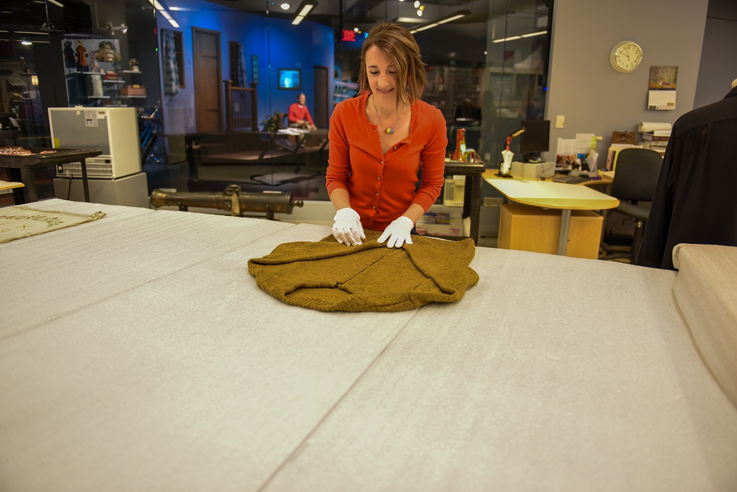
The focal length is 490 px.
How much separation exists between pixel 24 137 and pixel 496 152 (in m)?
4.43

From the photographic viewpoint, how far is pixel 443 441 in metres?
0.70

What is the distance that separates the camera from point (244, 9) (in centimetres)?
494

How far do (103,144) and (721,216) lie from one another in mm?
4552

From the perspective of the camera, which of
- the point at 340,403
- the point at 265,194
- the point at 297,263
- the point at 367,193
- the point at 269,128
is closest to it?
the point at 340,403

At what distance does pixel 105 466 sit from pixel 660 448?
76cm

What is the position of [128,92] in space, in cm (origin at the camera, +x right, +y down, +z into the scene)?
(-242, -155, 497)

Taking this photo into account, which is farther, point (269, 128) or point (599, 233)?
point (269, 128)

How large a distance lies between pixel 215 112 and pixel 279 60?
0.86 m

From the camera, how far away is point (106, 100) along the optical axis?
492cm

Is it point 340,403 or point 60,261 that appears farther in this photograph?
point 60,261

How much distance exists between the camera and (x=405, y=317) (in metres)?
1.09

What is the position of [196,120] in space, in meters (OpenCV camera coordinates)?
(-1.83, -1.34, 5.23)

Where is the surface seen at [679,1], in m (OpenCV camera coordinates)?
(2.72, -2.14, 4.30)

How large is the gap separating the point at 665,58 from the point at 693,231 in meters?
3.61

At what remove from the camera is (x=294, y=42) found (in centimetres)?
502

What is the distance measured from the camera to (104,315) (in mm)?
1088

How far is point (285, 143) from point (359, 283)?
14.1 feet

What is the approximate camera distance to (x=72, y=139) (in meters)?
4.34

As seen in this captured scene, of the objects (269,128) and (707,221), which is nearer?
(707,221)

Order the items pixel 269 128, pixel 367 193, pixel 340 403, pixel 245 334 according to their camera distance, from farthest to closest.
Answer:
pixel 269 128 > pixel 367 193 > pixel 245 334 > pixel 340 403

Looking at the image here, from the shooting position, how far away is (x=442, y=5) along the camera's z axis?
190 inches

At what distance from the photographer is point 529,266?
1.45 m
